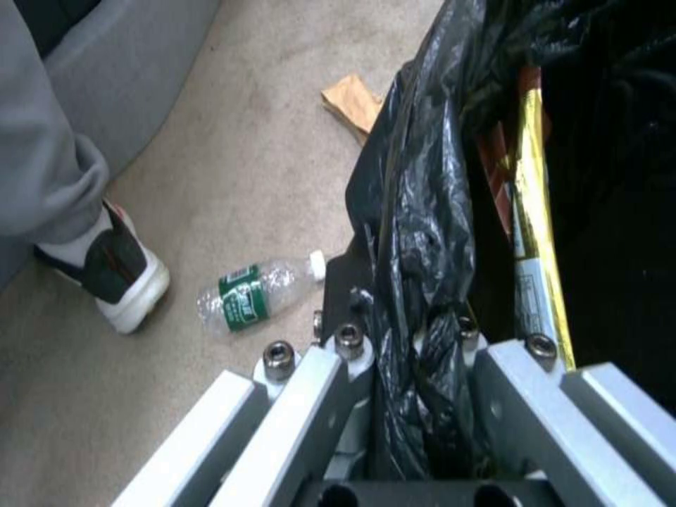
If I drew a straight line from the surface at (279, 177) to the surface at (208, 248), how long would it be? Reply in plain English.
Straight line: 15.4 cm.

Straight-line distance, the surface at (174, 62) to the surface at (591, 179)? Reply in plain English.
They're about 77.8 cm apart.

Camera distance of the surface at (591, 179)? Reply in plain English.
It's 19.1 cm away.

